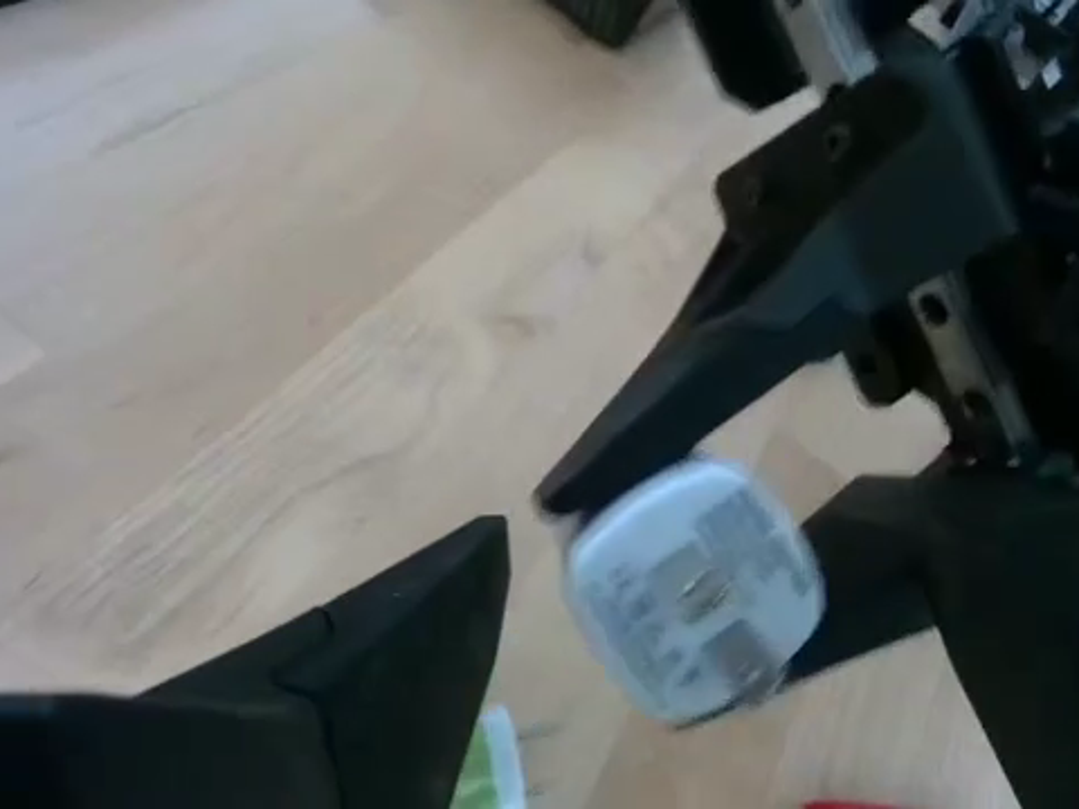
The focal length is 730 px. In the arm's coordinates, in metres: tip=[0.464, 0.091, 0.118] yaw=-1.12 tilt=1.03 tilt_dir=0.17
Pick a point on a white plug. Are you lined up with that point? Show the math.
White plug: pixel (693, 574)
Where the gripper would land if it went straight down: (511, 709)
Error right in the picture ~ -0.010 m (as if seen from straight overhead; perspective puts the point's pixel right of the landing spot)
Error up in the picture ~ -0.012 m (as if seen from straight overhead; perspective puts the point's pixel above the landing spot)
Picture right, in the arm's axes = (cos(yaw), sin(yaw)) = (cos(-1.12), sin(-1.12)) = (0.436, -0.900)
Picture up, in the arm's axes = (-sin(yaw), cos(yaw)) = (0.900, 0.436)
Move = error right * picture right + error up * picture up = -0.010 * (0.436, -0.900) + (-0.012) * (0.900, 0.436) = (-0.015, 0.004) m
New position = tip + move = (0.464, 0.091) + (-0.015, 0.004) = (0.449, 0.095) m
Distance to move = sqrt((-0.015)**2 + 0.004**2) = 0.016 m
Lined up (within 0.02 m)? 0.016 < 0.02, so yes
